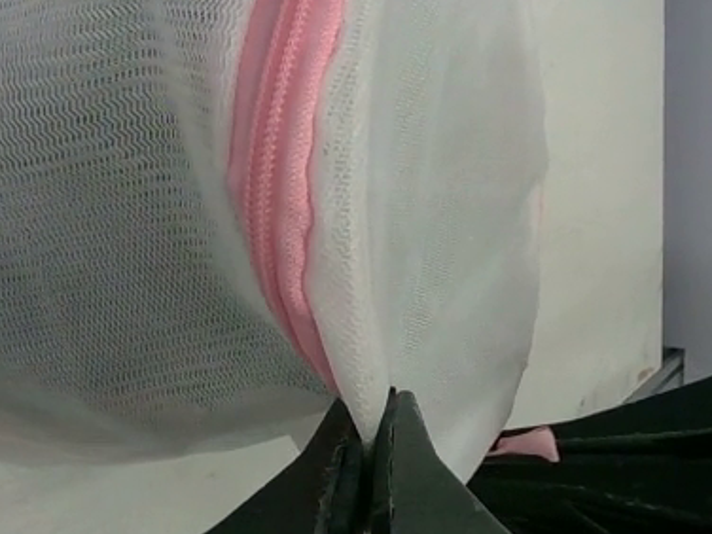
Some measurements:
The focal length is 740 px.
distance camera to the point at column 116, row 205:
12.7 cm
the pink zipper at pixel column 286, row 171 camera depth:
10.8 cm
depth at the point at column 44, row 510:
25.4 cm
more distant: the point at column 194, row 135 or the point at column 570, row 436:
the point at column 570, row 436
